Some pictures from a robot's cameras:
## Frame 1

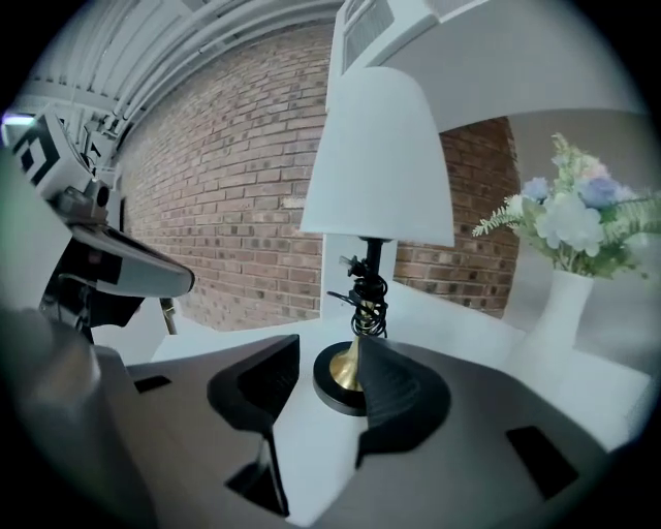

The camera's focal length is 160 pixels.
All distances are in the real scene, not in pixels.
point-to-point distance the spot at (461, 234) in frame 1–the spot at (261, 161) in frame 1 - 88 centimetres
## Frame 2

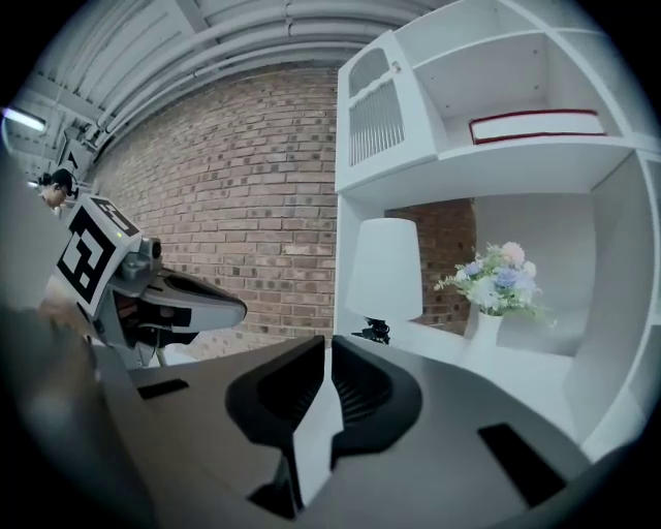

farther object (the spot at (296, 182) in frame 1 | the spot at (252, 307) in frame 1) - The spot at (252, 307) in frame 1
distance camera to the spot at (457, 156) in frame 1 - 44 centimetres
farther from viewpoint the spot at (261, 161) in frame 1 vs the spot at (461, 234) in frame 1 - The spot at (261, 161) in frame 1
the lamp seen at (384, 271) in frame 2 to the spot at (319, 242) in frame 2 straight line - 49 centimetres
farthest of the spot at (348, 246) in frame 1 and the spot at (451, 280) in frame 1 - The spot at (451, 280) in frame 1
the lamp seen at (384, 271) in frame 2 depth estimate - 25 centimetres
